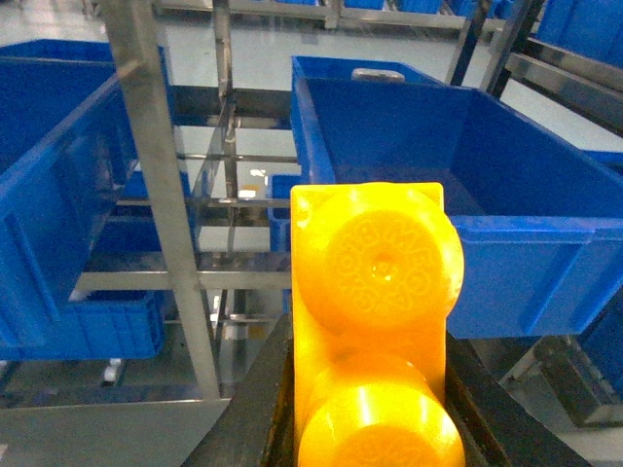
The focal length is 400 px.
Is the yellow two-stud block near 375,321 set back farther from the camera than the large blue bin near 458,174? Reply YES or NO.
NO

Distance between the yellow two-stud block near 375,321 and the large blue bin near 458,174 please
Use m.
0.81 m

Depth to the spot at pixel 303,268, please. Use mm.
67 mm

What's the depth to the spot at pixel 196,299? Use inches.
22 in

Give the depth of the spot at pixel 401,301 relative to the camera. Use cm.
7 cm

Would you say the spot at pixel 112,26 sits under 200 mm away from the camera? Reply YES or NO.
NO

